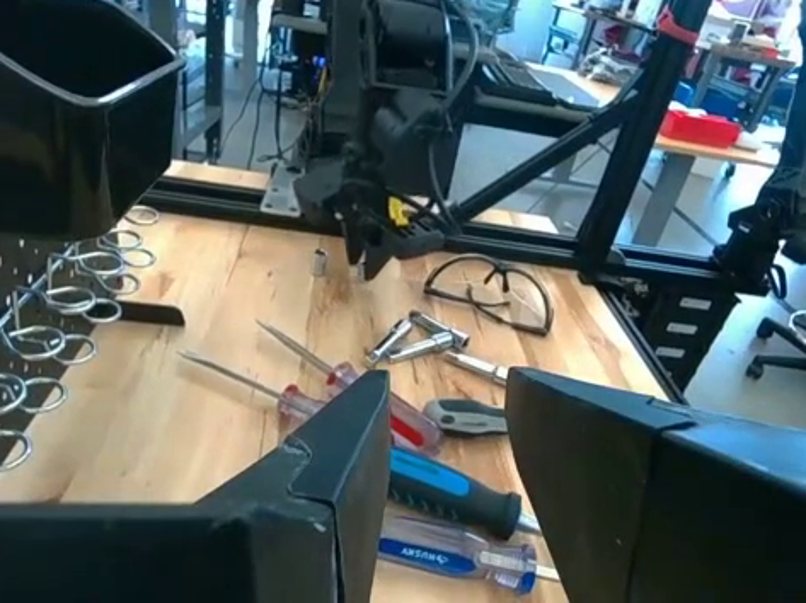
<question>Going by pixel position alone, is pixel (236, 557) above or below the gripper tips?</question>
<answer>Below.</answer>
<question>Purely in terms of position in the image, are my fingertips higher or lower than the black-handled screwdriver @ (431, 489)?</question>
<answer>Higher.</answer>
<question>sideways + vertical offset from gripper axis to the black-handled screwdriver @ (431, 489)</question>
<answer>Right: 0.7 cm, then down: 19.0 cm.</answer>
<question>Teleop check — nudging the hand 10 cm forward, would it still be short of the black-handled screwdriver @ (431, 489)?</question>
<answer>Yes.</answer>
